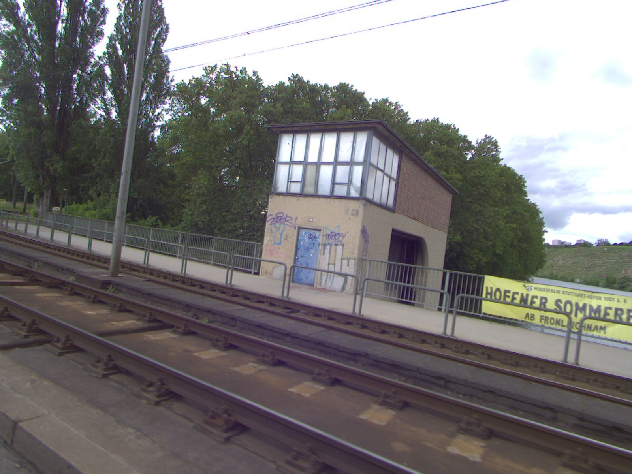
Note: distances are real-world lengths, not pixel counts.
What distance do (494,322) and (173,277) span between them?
8.93 meters

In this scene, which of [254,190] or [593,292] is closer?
[593,292]

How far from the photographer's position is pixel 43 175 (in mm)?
36538

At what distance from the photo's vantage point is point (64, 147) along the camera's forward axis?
39.0 m

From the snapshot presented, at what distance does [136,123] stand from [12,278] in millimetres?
3910

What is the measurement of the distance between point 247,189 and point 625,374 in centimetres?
4061

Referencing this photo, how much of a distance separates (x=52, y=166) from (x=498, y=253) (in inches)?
2440

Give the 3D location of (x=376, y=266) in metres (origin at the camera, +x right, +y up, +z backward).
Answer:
(2.19, -1.01, -14.14)

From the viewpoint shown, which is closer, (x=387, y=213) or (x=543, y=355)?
(x=543, y=355)

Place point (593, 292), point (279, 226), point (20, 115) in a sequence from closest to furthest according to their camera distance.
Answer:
1. point (593, 292)
2. point (279, 226)
3. point (20, 115)

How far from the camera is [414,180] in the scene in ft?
54.8

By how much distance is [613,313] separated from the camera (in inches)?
361

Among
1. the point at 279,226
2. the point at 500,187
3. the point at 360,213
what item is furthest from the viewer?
the point at 500,187

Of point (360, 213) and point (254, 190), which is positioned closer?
point (360, 213)

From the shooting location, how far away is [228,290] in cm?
952

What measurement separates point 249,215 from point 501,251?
35203 millimetres

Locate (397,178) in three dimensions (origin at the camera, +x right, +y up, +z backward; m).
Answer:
(3.17, 2.20, -15.25)

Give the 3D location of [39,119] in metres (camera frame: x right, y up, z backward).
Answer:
(-23.70, 9.69, -33.60)

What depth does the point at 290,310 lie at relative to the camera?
27.7ft

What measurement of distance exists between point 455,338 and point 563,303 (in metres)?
3.65

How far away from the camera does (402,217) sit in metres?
16.0

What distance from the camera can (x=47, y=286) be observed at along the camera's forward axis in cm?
679

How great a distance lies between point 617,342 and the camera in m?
9.16
